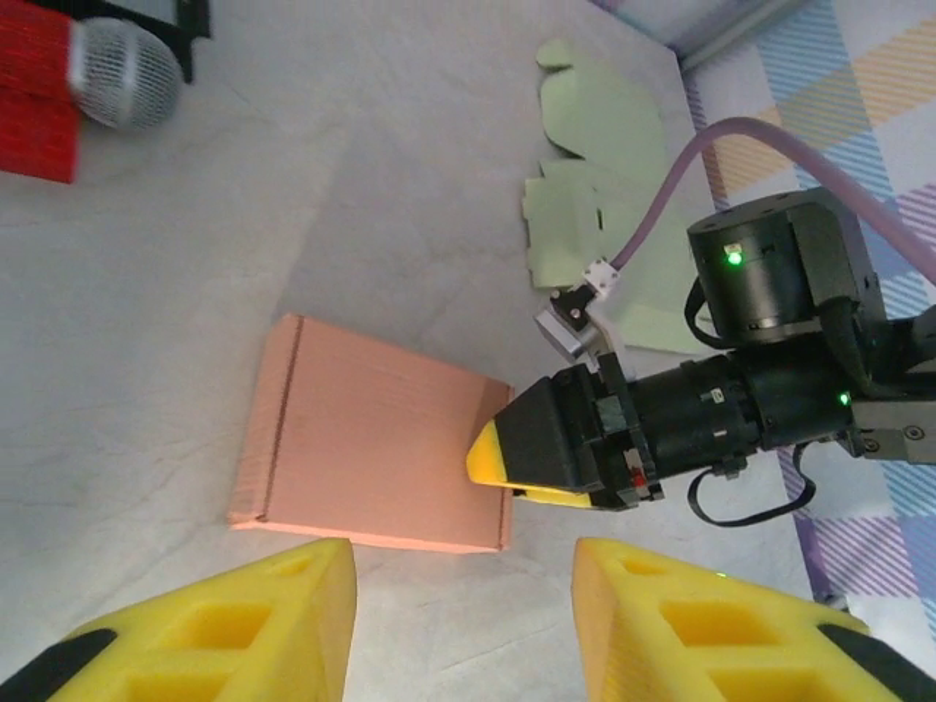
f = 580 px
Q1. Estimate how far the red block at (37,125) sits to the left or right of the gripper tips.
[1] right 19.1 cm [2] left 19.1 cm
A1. [2] left 19.1 cm

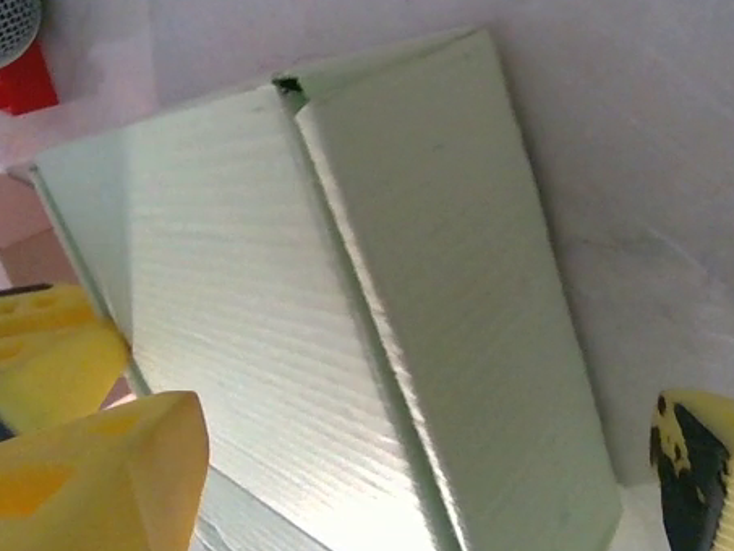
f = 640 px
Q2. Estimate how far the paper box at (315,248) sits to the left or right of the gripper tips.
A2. Left 1.6 cm

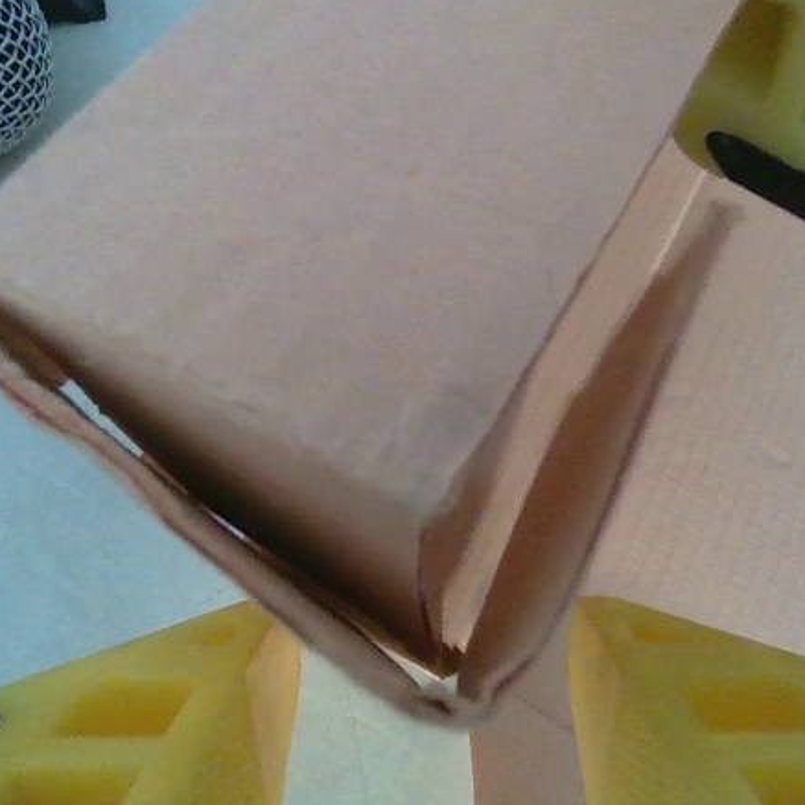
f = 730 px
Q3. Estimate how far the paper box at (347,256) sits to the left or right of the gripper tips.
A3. Left 0.6 cm

